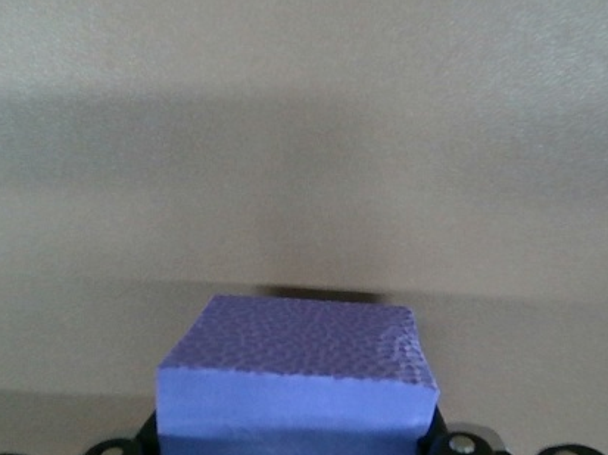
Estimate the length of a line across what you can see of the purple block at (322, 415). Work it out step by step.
Physical span ≈ 5.8 cm
Opposite edges: (158, 415), (432, 415)
Apparent span = 432 - 158 = 274 px
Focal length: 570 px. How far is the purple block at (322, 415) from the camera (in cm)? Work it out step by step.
Distance = focal length * physical span / apparent span = 570 * 5.8 / 274 = 12.1 cm
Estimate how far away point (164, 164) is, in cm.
18.6
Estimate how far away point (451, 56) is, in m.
0.177
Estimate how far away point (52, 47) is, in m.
0.182
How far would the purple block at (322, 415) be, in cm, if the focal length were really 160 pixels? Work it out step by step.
Distance = focal length * physical span / apparent span = 160 * 5.8 / 274 = 3.4 cm
